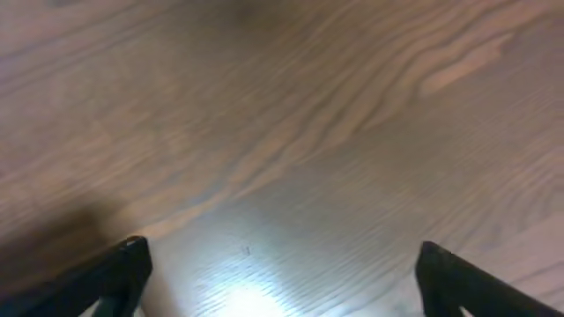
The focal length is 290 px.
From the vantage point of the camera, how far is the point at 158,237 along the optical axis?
290mm

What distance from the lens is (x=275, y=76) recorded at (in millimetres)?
291

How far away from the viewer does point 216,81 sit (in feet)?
0.946

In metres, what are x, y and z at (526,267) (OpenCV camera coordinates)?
(0.270, 0.120, 0.310)

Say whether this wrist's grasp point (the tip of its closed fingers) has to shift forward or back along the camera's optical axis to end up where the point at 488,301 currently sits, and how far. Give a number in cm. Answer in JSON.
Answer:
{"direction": "back", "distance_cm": 3.1}

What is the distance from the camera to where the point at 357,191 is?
299 millimetres

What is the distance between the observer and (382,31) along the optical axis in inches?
11.61

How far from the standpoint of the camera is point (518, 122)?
1.000 ft

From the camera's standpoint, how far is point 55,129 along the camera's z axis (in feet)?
0.924

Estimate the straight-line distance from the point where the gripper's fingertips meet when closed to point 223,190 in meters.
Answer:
0.205

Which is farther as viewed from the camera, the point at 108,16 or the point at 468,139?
the point at 468,139

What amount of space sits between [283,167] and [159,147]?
0.126 meters

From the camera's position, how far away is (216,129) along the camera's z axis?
0.290 metres

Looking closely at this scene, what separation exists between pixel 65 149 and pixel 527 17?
0.498m

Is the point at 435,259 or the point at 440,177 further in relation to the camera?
the point at 440,177

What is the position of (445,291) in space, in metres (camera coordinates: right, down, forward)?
(0.047, 0.038, 0.080)

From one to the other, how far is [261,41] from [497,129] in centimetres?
26.7

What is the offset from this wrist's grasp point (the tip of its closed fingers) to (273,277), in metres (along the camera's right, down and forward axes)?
(-0.006, 0.091, 0.202)

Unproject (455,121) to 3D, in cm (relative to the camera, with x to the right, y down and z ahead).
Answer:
(18.7, -3.8, 30.1)

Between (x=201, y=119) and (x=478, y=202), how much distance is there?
306 millimetres

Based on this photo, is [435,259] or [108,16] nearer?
[435,259]

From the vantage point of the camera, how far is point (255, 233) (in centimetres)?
29.4

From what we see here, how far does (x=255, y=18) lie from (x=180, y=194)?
193mm

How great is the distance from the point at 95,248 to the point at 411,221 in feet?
1.077

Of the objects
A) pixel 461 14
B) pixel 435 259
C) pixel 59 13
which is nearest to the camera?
pixel 435 259

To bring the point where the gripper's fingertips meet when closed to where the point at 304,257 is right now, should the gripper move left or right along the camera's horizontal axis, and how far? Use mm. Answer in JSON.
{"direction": "right", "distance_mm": 26}

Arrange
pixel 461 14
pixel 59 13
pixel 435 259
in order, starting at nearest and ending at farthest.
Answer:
pixel 435 259 < pixel 59 13 < pixel 461 14
